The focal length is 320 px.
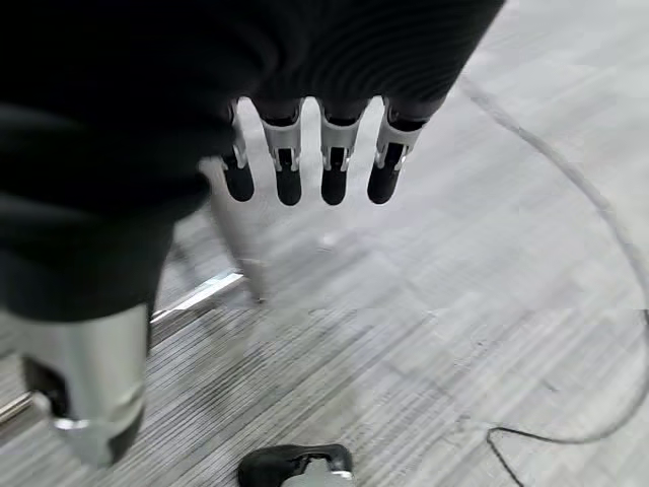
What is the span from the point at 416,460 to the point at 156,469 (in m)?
0.379

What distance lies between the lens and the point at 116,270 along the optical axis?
0.056 m

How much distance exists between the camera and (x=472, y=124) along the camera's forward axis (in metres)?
0.728

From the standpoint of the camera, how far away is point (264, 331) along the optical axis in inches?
21.36

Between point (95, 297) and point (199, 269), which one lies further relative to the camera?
point (199, 269)

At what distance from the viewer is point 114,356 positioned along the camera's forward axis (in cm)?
6.2

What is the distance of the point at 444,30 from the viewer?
0.210 ft

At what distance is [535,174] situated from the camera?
67.7cm

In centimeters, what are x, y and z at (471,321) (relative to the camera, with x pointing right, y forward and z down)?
(28.0, 55.5, 10.7)

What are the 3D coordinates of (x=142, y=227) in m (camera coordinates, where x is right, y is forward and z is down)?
(-0.030, 0.057, -0.006)

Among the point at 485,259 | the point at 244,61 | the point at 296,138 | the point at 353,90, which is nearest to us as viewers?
the point at 244,61

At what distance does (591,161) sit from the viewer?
27.11 inches

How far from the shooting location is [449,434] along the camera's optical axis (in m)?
0.490

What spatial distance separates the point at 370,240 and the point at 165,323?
392 millimetres

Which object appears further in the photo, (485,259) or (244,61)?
(485,259)

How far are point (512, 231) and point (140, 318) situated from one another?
70.7 cm

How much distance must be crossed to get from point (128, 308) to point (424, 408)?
1.772 feet

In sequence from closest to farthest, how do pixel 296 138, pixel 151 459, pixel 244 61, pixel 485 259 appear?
pixel 244 61 → pixel 296 138 → pixel 151 459 → pixel 485 259

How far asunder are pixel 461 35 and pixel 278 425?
1.724 ft

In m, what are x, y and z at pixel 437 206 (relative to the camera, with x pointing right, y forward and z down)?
(0.258, 0.644, -0.105)

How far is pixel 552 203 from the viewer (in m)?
0.648

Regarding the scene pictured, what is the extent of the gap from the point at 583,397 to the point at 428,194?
0.428 metres

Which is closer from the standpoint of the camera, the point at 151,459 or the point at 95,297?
the point at 95,297
